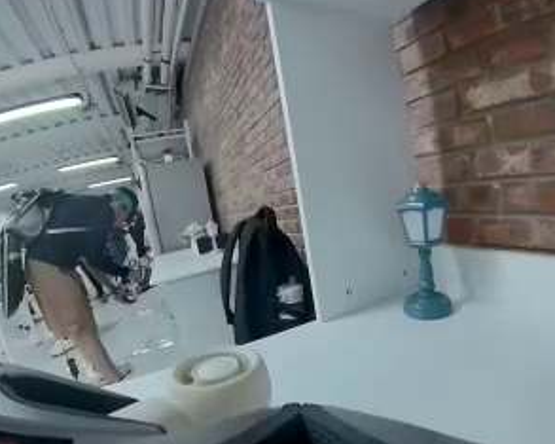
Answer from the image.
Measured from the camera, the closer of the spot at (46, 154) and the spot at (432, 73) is the spot at (432, 73).
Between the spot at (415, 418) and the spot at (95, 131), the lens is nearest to the spot at (415, 418).
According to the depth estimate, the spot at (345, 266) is 0.5 metres from the camera.
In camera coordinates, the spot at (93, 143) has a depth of 4.1 metres.
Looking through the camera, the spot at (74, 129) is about 4.0 metres away.
